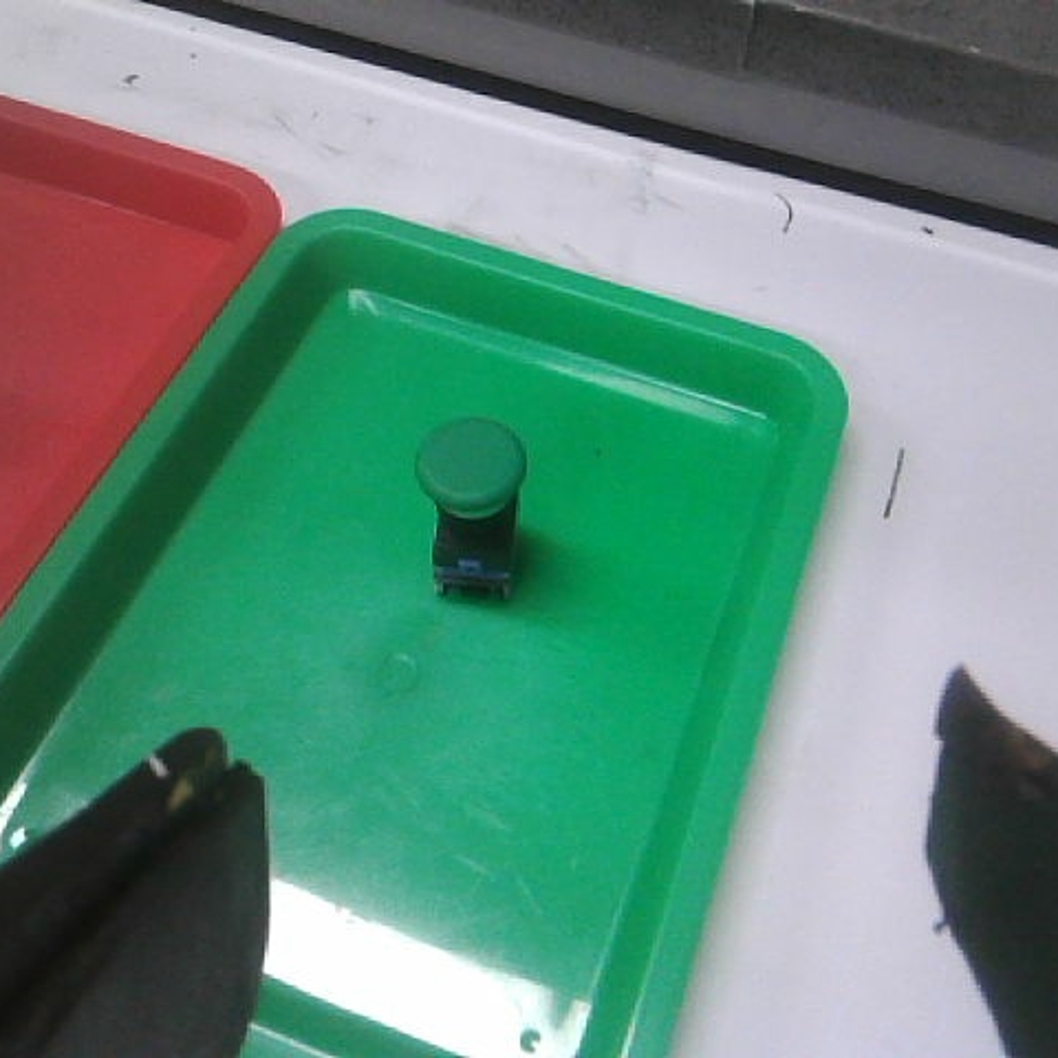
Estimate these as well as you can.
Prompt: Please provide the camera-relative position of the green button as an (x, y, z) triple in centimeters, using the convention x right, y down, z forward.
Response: -3.3, -1.3, 36.6

